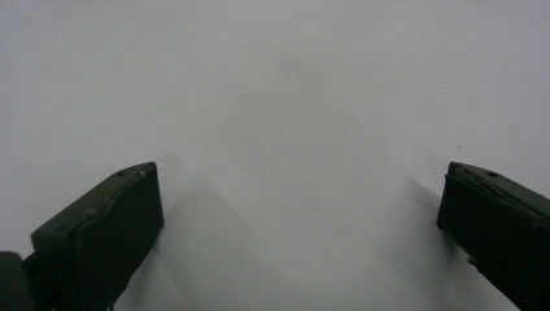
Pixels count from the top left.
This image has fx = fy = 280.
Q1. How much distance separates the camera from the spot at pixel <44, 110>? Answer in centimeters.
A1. 11.7

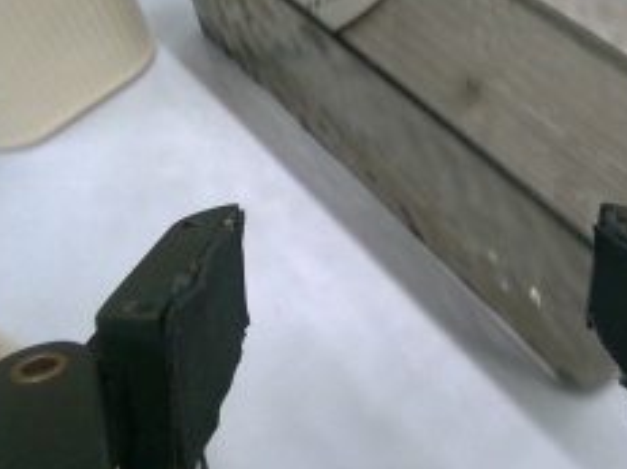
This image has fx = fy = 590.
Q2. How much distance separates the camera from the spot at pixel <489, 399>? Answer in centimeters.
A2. 20.1

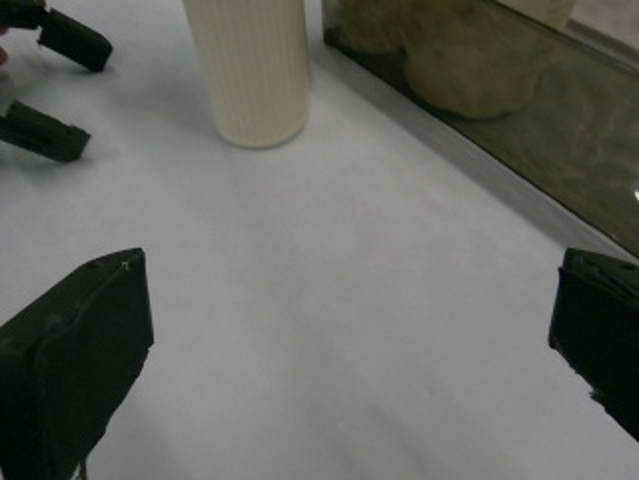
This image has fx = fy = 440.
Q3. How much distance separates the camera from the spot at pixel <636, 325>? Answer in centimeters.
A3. 7.0

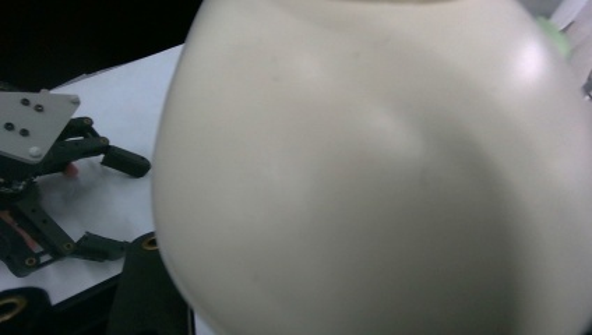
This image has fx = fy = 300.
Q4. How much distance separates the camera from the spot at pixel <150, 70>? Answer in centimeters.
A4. 40.5

